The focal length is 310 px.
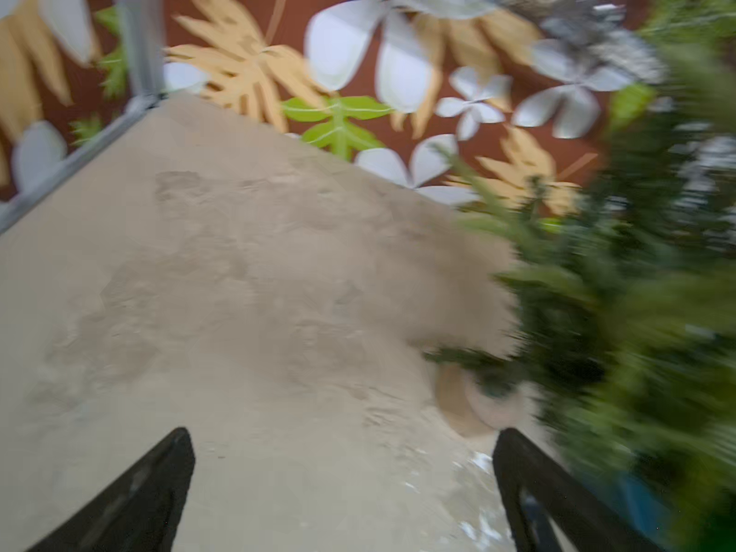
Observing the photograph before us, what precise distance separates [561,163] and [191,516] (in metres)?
0.634

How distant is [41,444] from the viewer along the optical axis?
0.212m

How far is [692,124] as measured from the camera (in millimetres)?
167

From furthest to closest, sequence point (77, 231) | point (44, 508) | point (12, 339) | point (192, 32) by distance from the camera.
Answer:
point (192, 32), point (77, 231), point (12, 339), point (44, 508)

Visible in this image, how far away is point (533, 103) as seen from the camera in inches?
18.20

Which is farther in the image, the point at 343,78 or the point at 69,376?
the point at 343,78

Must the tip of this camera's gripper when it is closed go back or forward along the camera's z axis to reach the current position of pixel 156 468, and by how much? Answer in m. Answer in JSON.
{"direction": "back", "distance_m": 0.022}

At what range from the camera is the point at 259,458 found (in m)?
0.262

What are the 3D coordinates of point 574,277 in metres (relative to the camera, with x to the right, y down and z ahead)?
(0.117, 0.001, 0.186)

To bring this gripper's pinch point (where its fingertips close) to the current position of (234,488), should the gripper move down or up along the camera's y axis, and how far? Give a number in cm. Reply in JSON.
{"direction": "down", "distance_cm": 11.3}

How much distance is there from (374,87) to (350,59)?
5.0cm

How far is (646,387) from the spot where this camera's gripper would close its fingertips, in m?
0.151

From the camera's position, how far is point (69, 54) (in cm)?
34.1

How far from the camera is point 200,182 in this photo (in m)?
0.394

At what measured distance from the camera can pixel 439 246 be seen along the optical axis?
50.9 centimetres

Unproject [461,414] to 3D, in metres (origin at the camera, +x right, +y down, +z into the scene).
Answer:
(0.096, 0.135, 0.331)

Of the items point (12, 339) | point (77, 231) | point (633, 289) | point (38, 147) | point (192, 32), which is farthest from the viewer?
point (192, 32)

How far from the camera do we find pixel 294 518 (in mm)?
251

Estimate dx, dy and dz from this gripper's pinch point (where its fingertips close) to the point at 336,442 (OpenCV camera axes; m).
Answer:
(-0.024, 0.099, 0.198)

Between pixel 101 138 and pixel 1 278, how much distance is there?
264mm

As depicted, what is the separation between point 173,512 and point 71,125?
1.671 feet

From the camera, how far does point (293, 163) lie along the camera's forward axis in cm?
48.6

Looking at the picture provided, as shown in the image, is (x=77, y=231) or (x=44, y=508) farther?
(x=77, y=231)

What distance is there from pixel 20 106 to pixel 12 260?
0.170 m

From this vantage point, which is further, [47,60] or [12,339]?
[47,60]

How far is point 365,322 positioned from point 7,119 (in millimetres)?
438

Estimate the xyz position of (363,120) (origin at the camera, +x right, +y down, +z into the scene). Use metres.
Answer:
(-0.009, -0.240, 0.506)
